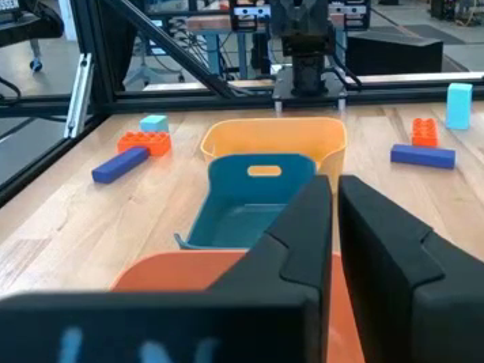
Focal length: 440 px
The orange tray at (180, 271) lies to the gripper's left.
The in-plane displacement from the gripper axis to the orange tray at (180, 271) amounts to 9 centimeters to the left and 14 centimeters down.
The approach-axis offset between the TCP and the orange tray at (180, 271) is 14 centimeters.
